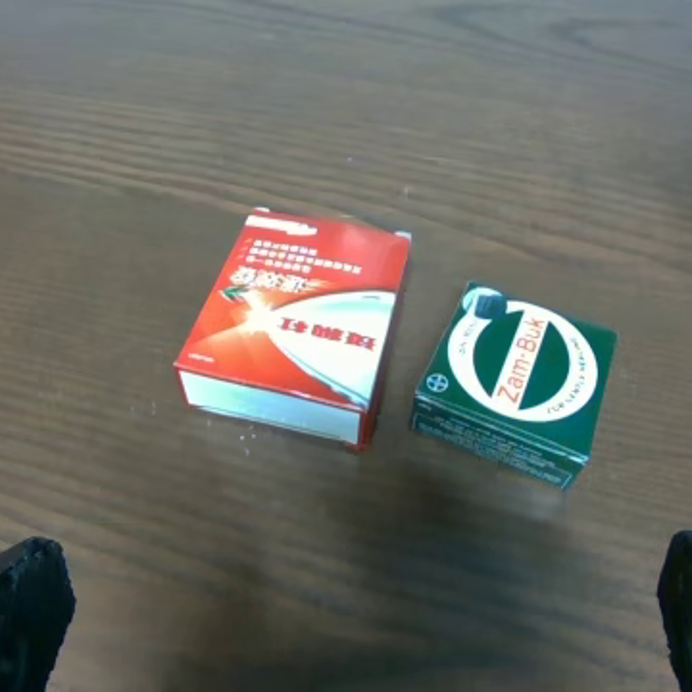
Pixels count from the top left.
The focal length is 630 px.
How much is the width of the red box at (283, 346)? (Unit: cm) 6.9 cm
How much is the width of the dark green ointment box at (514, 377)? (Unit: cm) 6.1 cm
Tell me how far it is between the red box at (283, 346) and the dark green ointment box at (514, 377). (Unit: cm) 8.4 cm
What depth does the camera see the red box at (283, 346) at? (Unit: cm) 22.7 cm
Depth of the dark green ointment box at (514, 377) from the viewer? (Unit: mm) 227 mm
